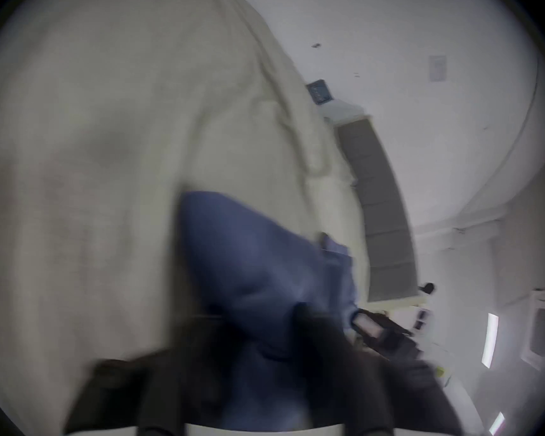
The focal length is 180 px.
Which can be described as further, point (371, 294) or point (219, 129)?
point (371, 294)

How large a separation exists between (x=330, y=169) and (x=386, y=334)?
1.149ft

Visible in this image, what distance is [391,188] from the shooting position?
0.827 m

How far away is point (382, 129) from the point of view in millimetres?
1222

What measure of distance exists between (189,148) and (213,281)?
8.3 cm

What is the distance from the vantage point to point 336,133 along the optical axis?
1108 millimetres

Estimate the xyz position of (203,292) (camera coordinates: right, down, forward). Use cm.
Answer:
(-3.8, 4.0, 8.8)

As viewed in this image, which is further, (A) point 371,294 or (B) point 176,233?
(A) point 371,294

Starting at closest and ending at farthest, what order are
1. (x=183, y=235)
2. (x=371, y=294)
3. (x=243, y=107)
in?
(x=183, y=235)
(x=243, y=107)
(x=371, y=294)

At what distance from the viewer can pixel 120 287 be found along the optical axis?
5.5 centimetres

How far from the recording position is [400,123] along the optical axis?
1.124 m

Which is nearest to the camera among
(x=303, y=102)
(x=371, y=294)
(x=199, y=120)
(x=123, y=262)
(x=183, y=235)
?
(x=123, y=262)

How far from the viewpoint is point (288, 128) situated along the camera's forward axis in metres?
0.265

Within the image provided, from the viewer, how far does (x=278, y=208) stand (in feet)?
0.649

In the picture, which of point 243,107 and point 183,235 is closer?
point 183,235

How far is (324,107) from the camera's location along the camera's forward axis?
108.6 centimetres

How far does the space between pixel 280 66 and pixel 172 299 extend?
580mm

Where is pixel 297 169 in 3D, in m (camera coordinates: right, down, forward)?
(0.038, -0.075, 0.273)

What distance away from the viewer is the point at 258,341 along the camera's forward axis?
7.7cm

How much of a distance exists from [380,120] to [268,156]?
4.780 feet

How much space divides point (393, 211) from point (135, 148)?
0.992 m

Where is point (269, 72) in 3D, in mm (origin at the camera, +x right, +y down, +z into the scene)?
(-2, -256, 251)

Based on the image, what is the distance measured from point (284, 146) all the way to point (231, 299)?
22.3 centimetres
